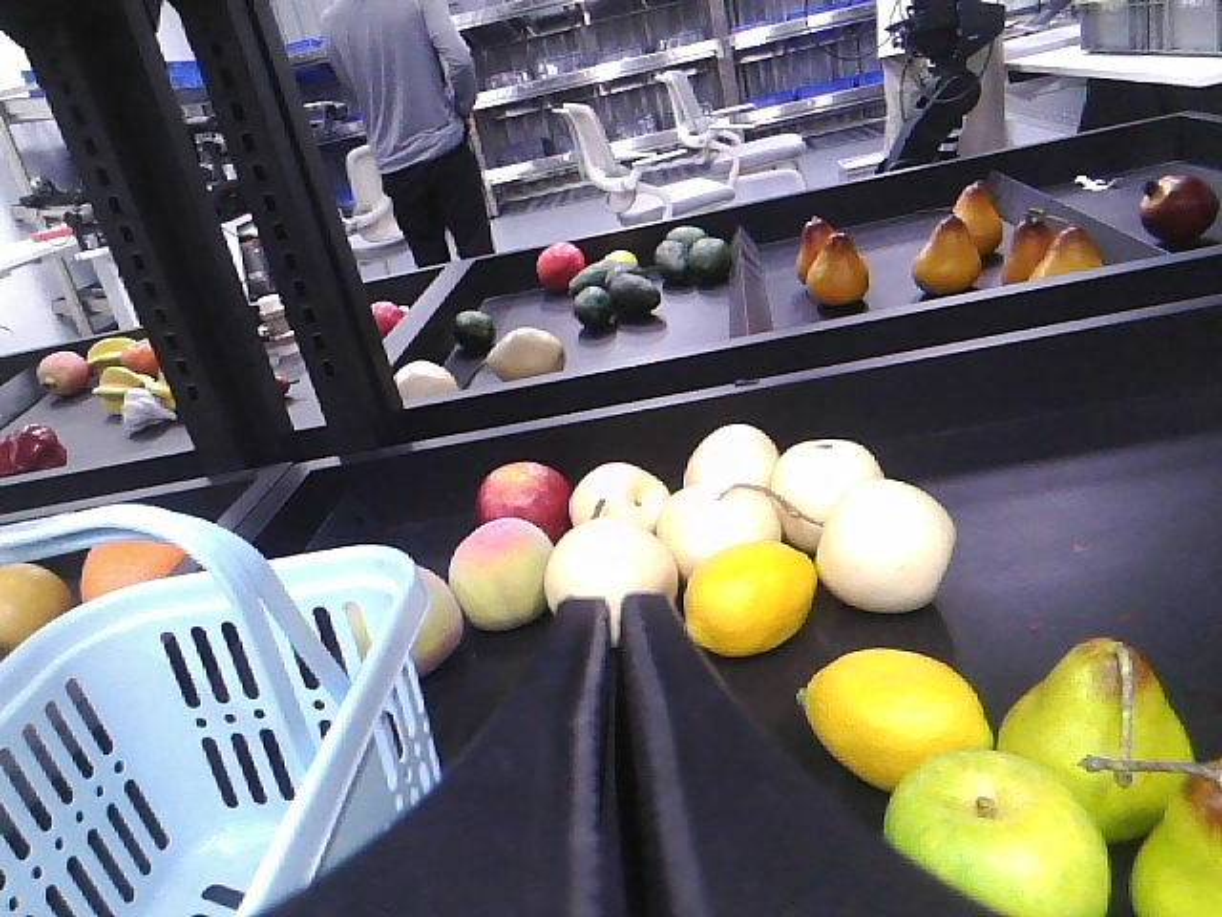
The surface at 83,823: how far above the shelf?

Measured up from the shelf, the surface at 83,823 is at 82 millimeters.

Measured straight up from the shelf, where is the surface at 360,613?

Measured up from the shelf, the surface at 360,613 is at 130 millimeters.

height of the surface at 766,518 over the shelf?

Relative to the shelf, the height of the surface at 766,518 is 51 millimeters.

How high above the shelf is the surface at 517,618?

Measured up from the shelf, the surface at 517,618 is at 18 millimeters.

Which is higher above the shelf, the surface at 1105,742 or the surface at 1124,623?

Of the surface at 1105,742 and the surface at 1124,623, the surface at 1105,742 is higher.

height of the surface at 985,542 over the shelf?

The surface at 985,542 is 0 millimeters above the shelf.

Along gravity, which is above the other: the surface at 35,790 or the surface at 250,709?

Of the surface at 35,790 and the surface at 250,709, the surface at 35,790 is higher.

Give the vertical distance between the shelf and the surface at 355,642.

Relative to the shelf, the height of the surface at 355,642 is 114 millimeters.

